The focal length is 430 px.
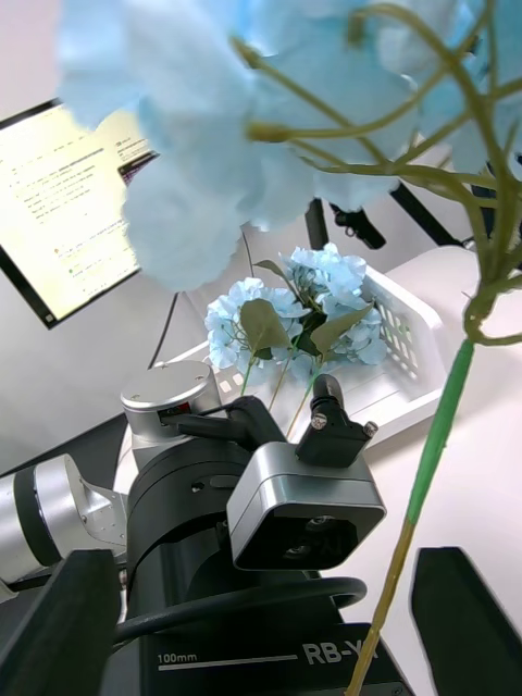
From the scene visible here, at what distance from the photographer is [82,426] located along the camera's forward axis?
2372mm

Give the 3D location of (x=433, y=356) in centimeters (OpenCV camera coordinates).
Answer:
(20.1, 0.8, 48.1)

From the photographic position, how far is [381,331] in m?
0.615

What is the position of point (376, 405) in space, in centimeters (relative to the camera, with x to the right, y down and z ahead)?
(15.5, 7.1, 54.5)

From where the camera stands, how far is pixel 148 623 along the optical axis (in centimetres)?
14.1

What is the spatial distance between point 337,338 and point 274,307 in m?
0.093

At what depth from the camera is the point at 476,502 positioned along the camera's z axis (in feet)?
1.304

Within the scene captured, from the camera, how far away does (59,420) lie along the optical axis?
2333 millimetres

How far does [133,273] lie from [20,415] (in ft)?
3.804

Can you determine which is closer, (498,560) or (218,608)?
(218,608)

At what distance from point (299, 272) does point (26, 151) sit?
1292mm

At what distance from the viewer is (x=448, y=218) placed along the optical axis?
2.192 meters

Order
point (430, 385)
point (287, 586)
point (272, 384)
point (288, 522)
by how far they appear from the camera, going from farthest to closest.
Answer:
point (272, 384) > point (430, 385) > point (287, 586) > point (288, 522)

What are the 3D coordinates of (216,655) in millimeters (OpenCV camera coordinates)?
(-13, 100, 139)

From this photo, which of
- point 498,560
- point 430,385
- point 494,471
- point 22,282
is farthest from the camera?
point 22,282

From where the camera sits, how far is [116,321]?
2.093 metres

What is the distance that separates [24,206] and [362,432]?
5.363 feet

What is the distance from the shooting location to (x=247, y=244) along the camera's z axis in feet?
6.429

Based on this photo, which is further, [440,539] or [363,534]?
[440,539]

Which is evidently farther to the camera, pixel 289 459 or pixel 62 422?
pixel 62 422

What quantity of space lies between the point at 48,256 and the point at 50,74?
0.671 meters

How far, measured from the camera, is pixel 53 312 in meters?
1.590

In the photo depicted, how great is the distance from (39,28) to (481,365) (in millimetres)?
1810
